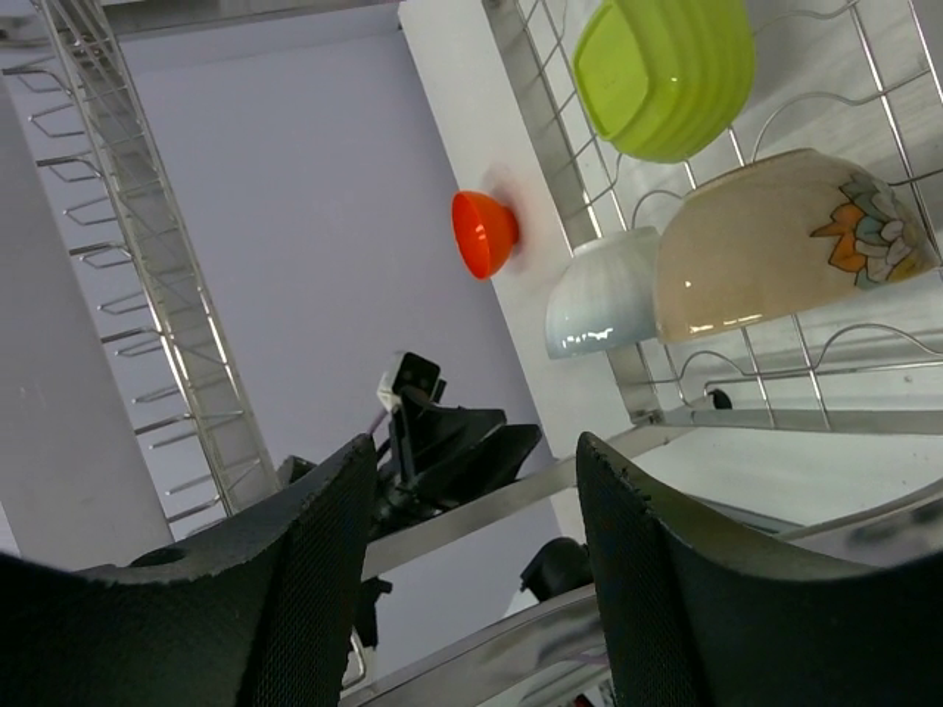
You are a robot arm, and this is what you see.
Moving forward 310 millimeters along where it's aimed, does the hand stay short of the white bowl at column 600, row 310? No
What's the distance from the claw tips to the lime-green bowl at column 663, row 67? Approx. 223 millimeters
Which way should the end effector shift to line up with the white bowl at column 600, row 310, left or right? Right
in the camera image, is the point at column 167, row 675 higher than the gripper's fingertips No
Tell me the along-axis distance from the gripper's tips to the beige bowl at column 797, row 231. Approx. 89 millimeters
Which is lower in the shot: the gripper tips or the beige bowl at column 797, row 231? The gripper tips
